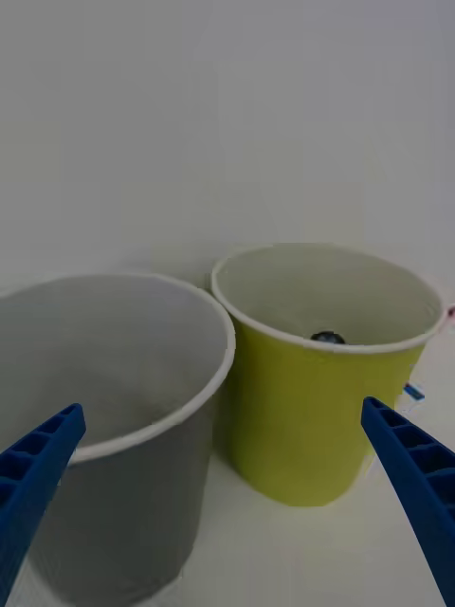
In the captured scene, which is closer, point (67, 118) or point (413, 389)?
point (67, 118)

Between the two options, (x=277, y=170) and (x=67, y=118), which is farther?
(x=277, y=170)

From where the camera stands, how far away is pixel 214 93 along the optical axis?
34.9 cm

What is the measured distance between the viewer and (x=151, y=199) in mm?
365

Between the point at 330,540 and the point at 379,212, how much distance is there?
0.398 meters

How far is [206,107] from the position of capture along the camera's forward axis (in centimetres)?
35.1

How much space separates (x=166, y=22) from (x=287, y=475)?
42.8cm

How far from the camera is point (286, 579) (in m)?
0.331

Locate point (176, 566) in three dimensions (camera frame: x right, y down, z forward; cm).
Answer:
(-4.3, 22.8, 32.2)

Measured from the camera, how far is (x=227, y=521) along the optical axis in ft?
1.235

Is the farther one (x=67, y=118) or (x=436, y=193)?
(x=436, y=193)

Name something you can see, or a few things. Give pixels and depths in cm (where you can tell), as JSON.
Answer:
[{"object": "light green bin", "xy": [303, 427], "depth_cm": 32.0}, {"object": "gray bin", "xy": [123, 475], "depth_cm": 20.1}, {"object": "PET bottle", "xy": [327, 337]}]

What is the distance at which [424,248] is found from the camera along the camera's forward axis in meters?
0.590

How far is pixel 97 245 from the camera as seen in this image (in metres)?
0.364

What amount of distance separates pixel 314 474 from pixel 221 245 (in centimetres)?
25.4

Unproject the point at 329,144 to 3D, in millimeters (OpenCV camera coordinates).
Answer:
(118, -183, 423)

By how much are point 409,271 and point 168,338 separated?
9.63 inches

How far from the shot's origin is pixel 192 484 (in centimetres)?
26.9
